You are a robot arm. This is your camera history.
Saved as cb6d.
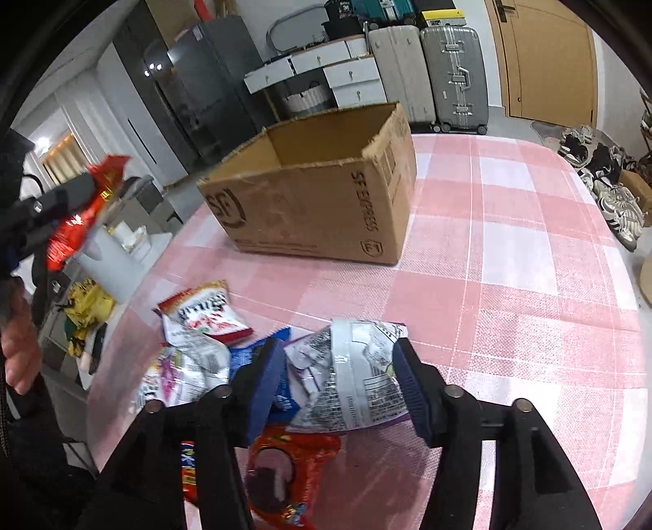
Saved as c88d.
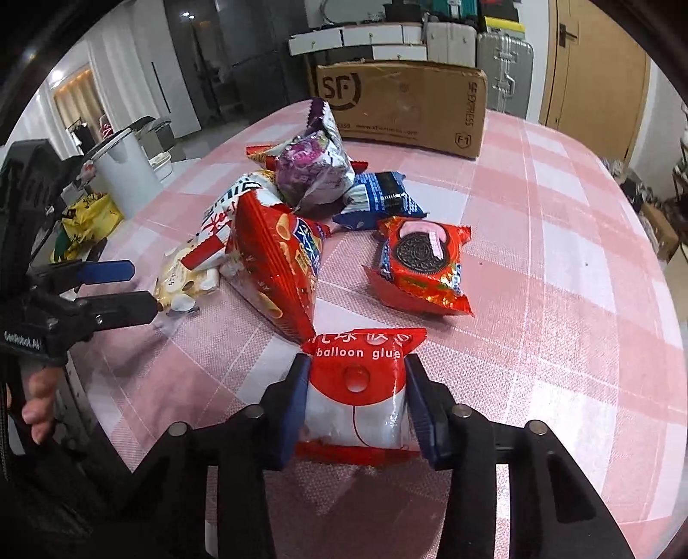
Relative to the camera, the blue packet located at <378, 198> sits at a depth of 17.9 centimeters.
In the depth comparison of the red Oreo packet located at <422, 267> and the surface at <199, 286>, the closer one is the red Oreo packet located at <422, 267>.
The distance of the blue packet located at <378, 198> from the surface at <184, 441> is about 18.0 centimeters.
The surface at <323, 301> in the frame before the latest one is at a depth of 22.7 centimeters.
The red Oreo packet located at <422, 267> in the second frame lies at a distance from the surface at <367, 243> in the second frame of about 6.7 centimeters.
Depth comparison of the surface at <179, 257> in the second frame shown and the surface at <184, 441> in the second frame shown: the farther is the surface at <179, 257> in the second frame shown.
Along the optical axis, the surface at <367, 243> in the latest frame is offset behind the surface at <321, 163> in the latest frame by 4.3 centimeters.
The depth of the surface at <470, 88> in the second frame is 18.5 centimeters.
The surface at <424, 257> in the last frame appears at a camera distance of 13.6 centimeters.
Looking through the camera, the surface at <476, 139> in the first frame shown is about 33.2 centimeters away.
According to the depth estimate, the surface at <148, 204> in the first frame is 137.9 centimeters from the camera.
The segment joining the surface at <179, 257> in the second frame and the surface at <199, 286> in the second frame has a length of 4.7 centimeters.
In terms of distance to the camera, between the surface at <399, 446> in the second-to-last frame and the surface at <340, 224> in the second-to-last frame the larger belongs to the surface at <340, 224> in the second-to-last frame.
